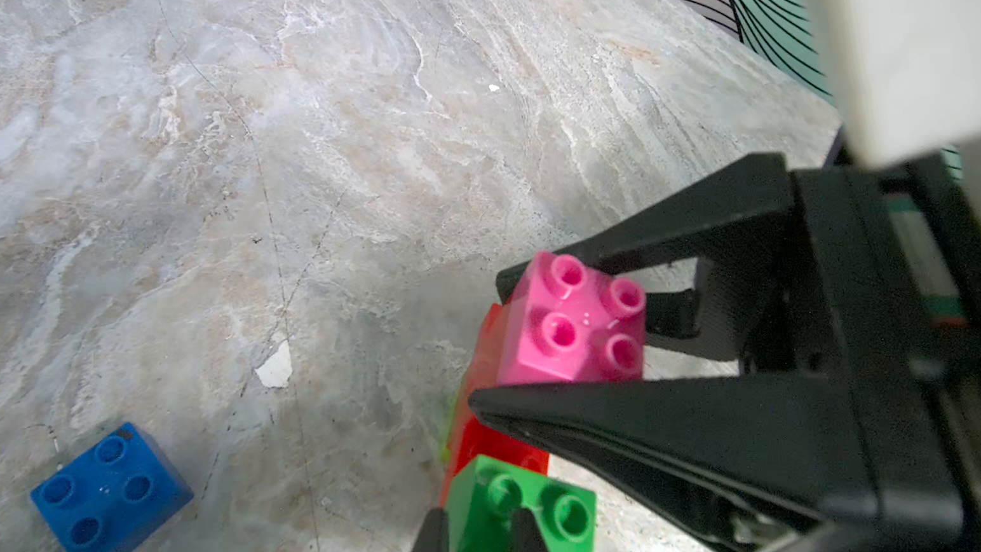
To stop the pink brick at (577,310) from being pushed sideways into the blue brick at (107,501), which side of the pink brick at (577,310) should a stopper go on, left or right, as the camera sees it?
left
If you reflected this image in a mirror held along its side edge, would the reflection show the blue brick at (107,501) to the left or right of the green brick at (497,488)?
right
Which would a tape measure from the camera show a smaller reading for, the blue brick at (107,501) or the green brick at (497,488)?
the green brick
